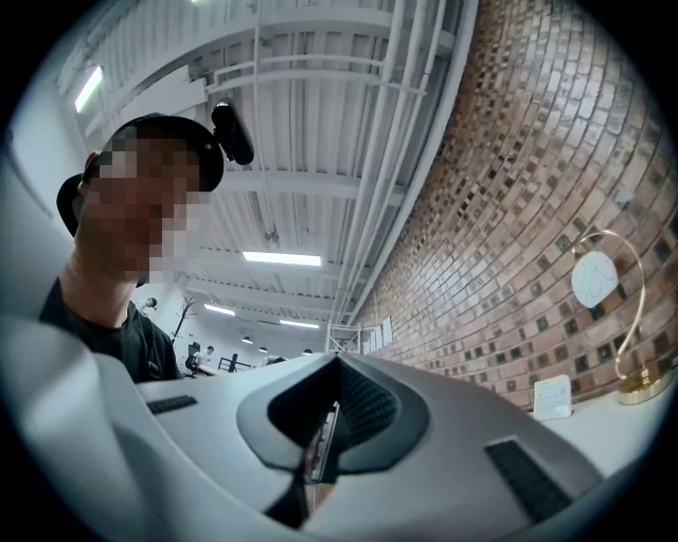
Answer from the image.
Tell me if the surface at (462, 251) is nearer to the camera than 2 metres.
yes
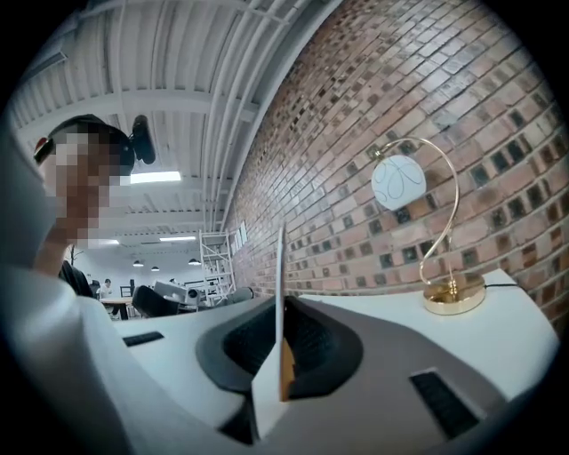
Tell me if the surface at (336, 268) is nearer to the camera than 0.4 metres.
no
